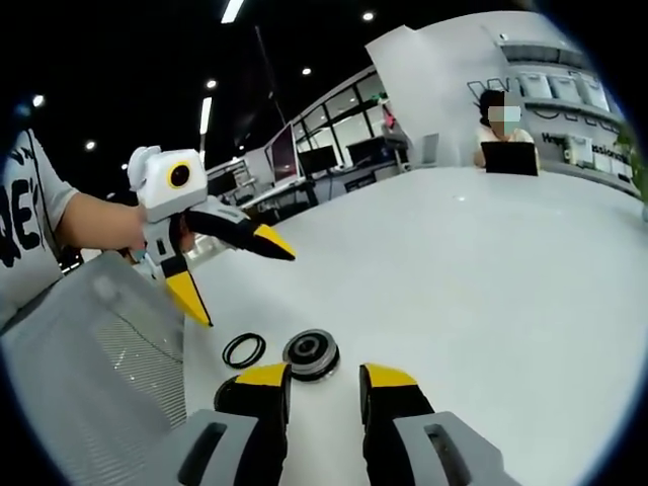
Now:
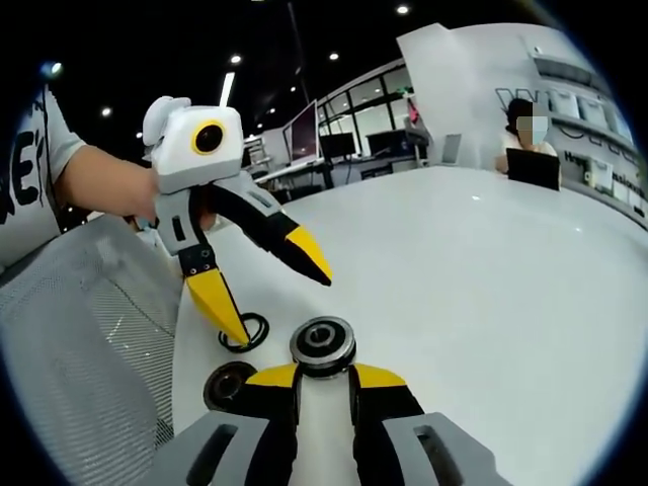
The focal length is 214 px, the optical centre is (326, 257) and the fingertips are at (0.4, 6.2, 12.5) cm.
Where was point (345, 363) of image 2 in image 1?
[329, 368]
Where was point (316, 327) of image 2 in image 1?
[303, 339]
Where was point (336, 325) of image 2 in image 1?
[320, 336]
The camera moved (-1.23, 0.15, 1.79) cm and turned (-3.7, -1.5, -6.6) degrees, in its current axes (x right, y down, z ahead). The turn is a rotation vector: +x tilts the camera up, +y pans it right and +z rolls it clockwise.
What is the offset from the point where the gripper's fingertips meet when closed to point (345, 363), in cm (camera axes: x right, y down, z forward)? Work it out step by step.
Match in image 1: (329, 368)
Lens distortion: too large to triangulate
Depth by eye ≈ 11.8 cm
Right of the camera ≈ 1.2 cm
Down from the camera ≈ 6.5 cm
Offset = (right, down, depth) - fingertips = (1.2, 6.5, 11.8) - (0.4, 6.2, 12.5) = (0.8, 0.3, -0.7) cm
If I closed now, would that point be between the fingertips? yes
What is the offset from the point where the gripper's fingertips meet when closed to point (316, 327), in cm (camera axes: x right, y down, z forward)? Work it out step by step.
Match in image 1: (303, 339)
Lens distortion: small
Without the rotation = (303, 339) rotated by (3.7, 1.5, 6.6) degrees = (301, 321)
Disparity in x = 301 - 316 = -15 px
Pixels from centre = 301 - 326 = -25 px
Depth = (focal length × move right - pixels from centre × move ahead) / disparity = (214 × (-1.23) - (-25) × 1.79) / (-15) = (-263.22 - (-44.75)) / (-15) = -218.47 / (-15) = 14.6 cm
Right of the camera ≈ -0.7 cm
Down from the camera ≈ 4.9 cm
Offset = (right, down, depth) - fingertips = (-0.7, 4.9, 14.6) - (0.4, 6.2, 12.5) = (-1.1, -1.3, 2.1) cm
If I closed now, would that point be between the fingertips? no
